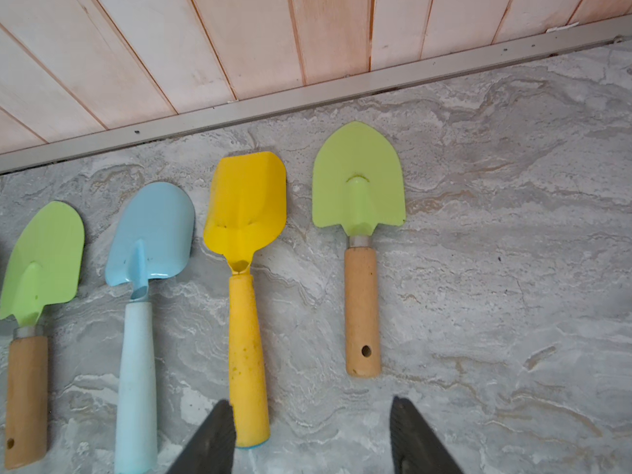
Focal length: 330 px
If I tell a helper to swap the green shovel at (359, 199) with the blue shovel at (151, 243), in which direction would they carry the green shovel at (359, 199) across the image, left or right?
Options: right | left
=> left
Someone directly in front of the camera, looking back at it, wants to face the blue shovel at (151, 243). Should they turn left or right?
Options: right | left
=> right
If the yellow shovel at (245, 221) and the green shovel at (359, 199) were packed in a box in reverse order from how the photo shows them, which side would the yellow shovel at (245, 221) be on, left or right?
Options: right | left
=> right
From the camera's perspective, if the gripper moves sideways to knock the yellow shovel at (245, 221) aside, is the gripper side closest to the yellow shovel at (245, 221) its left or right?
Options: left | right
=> left
